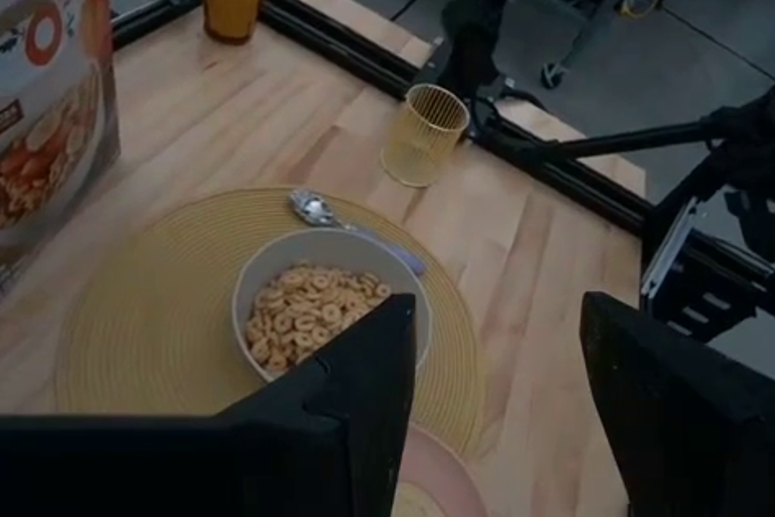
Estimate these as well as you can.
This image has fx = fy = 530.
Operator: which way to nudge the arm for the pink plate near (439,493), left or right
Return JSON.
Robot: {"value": "left"}
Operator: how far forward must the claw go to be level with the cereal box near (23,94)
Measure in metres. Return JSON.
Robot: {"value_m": 0.231}
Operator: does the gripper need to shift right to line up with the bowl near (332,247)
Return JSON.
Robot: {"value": false}
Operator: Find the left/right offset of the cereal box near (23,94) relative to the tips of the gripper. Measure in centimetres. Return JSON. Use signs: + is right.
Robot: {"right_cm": -27.6}
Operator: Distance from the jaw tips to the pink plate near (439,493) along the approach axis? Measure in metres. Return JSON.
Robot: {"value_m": 0.253}
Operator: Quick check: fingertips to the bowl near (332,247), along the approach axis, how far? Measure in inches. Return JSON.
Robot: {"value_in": 14.8}
